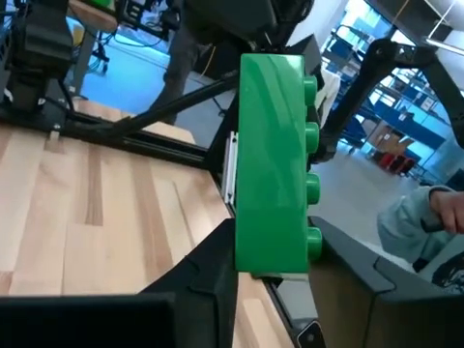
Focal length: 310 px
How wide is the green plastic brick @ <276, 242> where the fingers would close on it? 1.9 cm
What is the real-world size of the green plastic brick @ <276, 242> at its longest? 6.4 cm
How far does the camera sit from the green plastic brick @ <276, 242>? 8.6 cm
